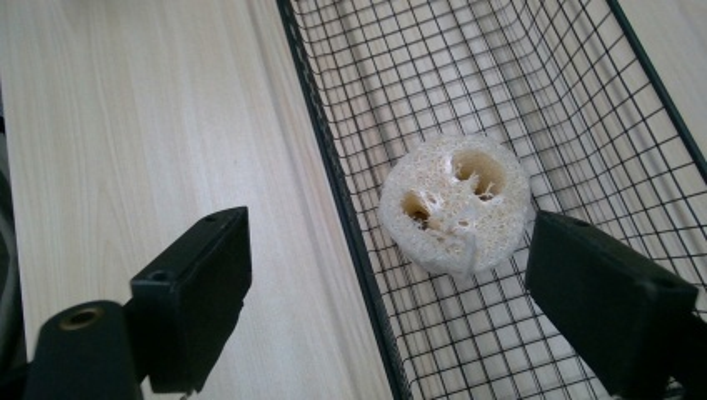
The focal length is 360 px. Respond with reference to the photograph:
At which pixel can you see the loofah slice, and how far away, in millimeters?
(454, 200), 151 millimeters

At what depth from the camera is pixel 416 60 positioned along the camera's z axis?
0.253 m

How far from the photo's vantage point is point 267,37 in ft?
0.891

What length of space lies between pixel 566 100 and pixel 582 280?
0.200 metres

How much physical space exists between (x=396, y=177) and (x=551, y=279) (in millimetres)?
86

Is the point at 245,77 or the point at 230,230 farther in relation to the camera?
the point at 245,77

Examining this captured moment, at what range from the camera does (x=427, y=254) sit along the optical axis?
144 millimetres

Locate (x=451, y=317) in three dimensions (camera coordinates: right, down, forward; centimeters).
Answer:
(5.9, 7.0, 21.6)

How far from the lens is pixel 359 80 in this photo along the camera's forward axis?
25.5cm

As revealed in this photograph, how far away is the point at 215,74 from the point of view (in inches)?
10.66

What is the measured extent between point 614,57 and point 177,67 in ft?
1.010

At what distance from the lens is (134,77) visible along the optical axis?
0.917 ft

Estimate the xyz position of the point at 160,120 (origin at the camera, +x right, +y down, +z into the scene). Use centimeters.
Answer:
(-14.3, -5.9, 26.9)

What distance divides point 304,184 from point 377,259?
0.230 feet

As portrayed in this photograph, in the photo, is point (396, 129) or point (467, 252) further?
point (396, 129)

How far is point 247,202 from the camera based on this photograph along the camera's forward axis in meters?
0.247

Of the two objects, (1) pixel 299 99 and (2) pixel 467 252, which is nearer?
(2) pixel 467 252

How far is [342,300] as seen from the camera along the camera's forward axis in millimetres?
227
